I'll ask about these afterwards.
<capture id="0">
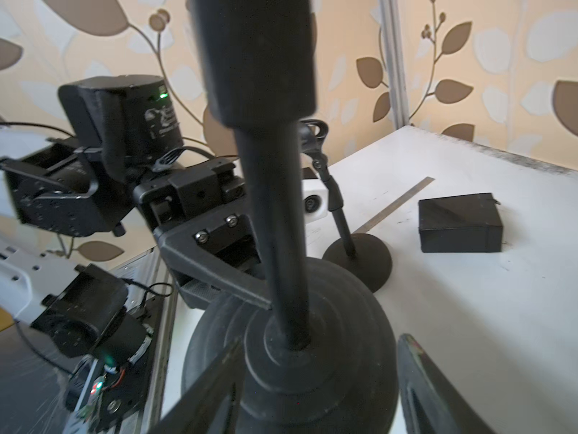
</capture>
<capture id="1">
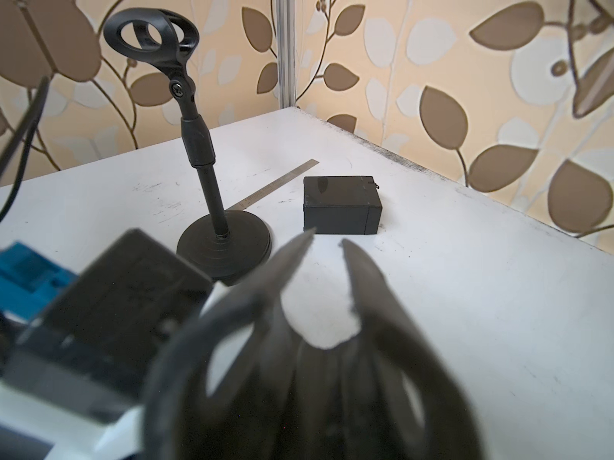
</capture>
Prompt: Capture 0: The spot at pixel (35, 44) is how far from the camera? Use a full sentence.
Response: The distance from the camera to the spot at pixel (35, 44) comes out to 49.4 cm.

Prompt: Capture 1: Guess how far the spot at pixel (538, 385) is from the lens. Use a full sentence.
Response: The estimated depth of the spot at pixel (538, 385) from the camera is 22.8 cm.

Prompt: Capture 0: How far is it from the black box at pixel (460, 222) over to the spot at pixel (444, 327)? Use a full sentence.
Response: The black box at pixel (460, 222) and the spot at pixel (444, 327) are 13.2 cm apart.

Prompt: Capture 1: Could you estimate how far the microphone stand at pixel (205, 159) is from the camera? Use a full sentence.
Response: Measured from the camera, the microphone stand at pixel (205, 159) is 24.8 cm away.

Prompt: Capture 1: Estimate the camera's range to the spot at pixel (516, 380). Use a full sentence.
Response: From where the picture was taken, the spot at pixel (516, 380) is about 23.1 cm away.

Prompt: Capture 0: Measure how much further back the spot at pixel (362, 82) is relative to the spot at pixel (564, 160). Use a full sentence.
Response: From the viewpoint, the spot at pixel (362, 82) is farther than the spot at pixel (564, 160) by approximately 29.4 cm.

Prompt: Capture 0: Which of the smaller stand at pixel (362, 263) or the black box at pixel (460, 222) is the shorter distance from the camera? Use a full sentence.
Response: The smaller stand at pixel (362, 263) and the black box at pixel (460, 222) differ in depth, and the closer of them is the black box.

